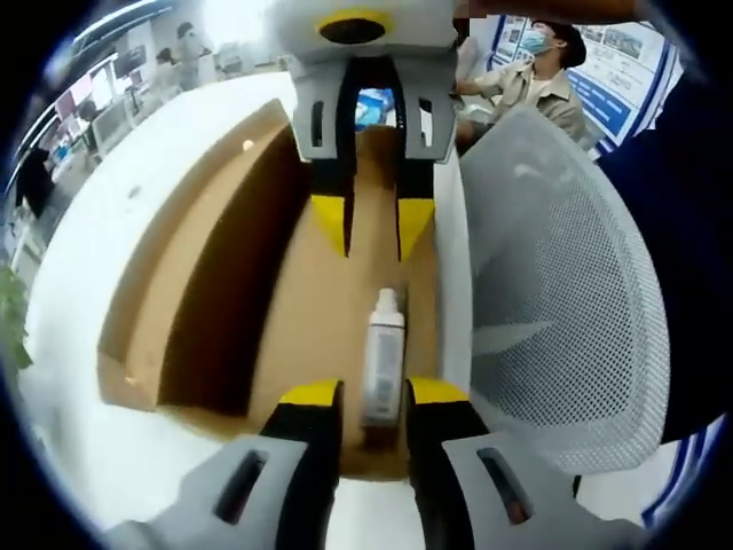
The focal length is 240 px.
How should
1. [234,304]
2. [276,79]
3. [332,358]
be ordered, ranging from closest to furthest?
1. [234,304]
2. [332,358]
3. [276,79]

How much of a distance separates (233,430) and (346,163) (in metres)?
0.176

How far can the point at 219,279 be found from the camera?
0.496 ft

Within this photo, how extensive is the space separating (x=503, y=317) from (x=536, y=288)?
0.157ft

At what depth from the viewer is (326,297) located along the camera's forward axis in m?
0.219

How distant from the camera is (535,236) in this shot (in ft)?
0.738

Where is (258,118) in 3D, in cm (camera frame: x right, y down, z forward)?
(-14.3, -18.9, 22.6)

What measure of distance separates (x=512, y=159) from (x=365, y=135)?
8.01 inches

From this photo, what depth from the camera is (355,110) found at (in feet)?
0.413

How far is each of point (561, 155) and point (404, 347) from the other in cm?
28.1

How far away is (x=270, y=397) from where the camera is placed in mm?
168

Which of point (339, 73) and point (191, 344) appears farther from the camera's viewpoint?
point (191, 344)

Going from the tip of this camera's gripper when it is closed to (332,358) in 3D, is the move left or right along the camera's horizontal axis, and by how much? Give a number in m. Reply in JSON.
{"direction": "left", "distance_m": 0.033}

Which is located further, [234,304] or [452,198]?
[452,198]

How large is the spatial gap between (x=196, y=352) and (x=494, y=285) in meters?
0.288

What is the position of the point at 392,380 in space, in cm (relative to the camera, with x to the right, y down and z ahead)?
(1.2, 7.7, 16.1)

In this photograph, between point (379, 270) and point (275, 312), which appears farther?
point (379, 270)

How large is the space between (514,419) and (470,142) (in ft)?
3.545

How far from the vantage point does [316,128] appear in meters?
0.118

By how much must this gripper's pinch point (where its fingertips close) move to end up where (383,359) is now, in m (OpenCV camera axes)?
(0.008, 0.012, 0.044)

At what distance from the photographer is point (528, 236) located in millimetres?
234

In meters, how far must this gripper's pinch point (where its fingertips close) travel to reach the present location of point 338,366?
0.076

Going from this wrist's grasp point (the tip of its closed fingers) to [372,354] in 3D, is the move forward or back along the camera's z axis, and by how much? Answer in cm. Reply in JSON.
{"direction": "forward", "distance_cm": 4.7}

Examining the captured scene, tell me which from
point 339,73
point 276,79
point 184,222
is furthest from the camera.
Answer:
point 276,79

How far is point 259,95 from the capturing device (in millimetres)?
480

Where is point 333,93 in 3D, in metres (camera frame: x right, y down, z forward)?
(-0.022, -0.095, 0.102)

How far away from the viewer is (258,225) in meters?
0.202
